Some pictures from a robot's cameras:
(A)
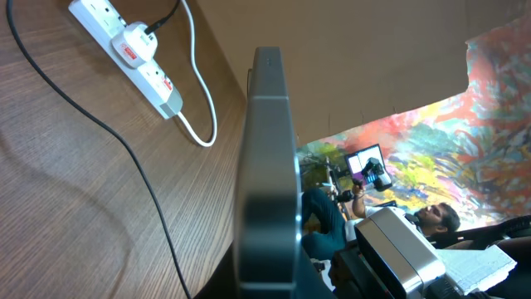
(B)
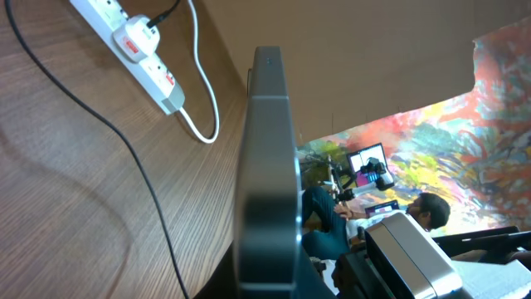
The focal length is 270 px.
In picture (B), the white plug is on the left.
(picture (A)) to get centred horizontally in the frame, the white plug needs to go right.
